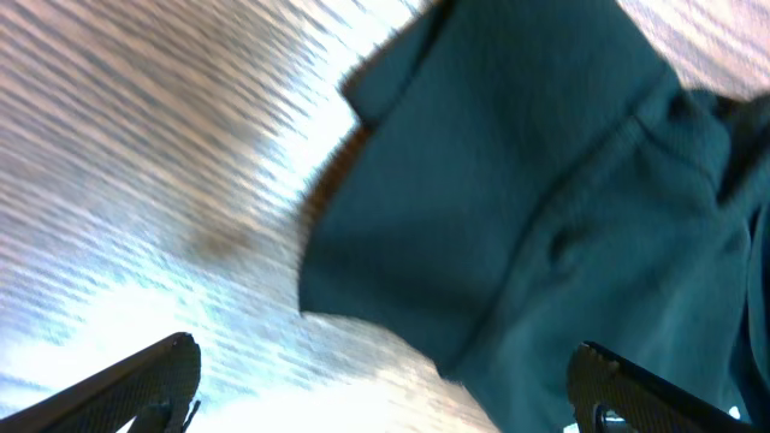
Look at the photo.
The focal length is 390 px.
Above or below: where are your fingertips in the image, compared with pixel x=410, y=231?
below
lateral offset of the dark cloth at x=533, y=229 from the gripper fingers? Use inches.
right 2.4
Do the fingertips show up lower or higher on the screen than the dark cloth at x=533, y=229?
lower
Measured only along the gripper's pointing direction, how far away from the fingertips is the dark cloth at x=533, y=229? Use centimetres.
7.1
